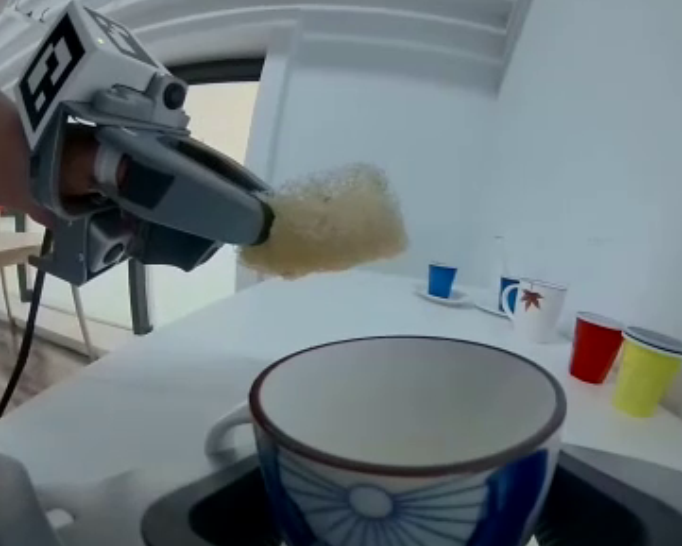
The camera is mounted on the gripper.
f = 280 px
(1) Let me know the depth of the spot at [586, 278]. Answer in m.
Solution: About 0.377 meters.
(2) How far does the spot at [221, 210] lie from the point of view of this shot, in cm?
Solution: About 13.7 centimeters.
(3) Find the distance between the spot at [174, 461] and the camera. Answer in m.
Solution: About 0.146 meters.
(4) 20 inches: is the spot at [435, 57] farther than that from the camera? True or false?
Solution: True.
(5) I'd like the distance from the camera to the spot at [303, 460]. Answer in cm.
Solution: About 5.6 centimeters.
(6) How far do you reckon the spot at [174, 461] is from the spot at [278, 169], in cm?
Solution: About 130.3 centimeters.
